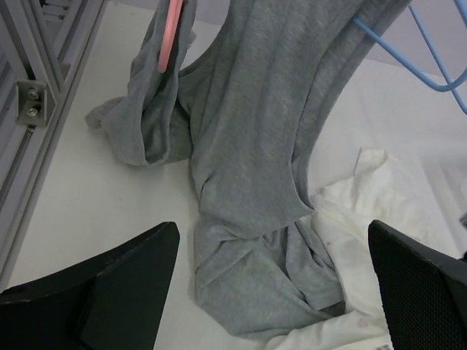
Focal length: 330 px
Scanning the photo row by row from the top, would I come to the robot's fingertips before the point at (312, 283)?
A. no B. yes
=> B. yes
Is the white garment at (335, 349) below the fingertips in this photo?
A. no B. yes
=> B. yes
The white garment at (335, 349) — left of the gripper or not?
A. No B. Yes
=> A. No
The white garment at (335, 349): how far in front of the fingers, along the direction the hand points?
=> 0.8 inches.
